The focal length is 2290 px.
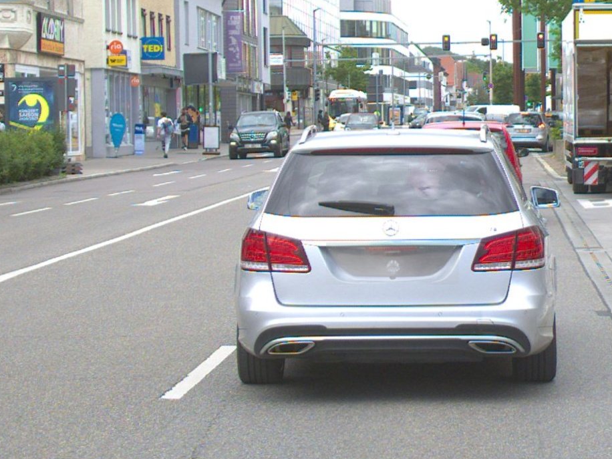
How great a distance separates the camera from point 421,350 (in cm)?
1182

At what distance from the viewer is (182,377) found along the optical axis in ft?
44.9

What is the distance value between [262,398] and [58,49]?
2291 inches

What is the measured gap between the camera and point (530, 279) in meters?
12.0

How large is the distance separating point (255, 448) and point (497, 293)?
1757 mm

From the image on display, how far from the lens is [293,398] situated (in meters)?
12.7

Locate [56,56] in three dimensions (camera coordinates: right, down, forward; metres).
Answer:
(-7.56, -5.22, 69.70)

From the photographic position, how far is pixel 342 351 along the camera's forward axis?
1189cm

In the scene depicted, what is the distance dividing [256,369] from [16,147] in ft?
123

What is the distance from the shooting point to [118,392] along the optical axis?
12.9m

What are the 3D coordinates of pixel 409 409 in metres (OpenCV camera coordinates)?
(0.55, 0.95, 12.15)

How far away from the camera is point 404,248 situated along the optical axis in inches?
469

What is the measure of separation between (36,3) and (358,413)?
55077mm

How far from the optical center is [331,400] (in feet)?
40.6

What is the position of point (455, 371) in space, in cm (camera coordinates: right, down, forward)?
(79, 75, 1214)

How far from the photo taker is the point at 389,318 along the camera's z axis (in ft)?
39.0

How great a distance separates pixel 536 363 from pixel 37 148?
41.0 meters
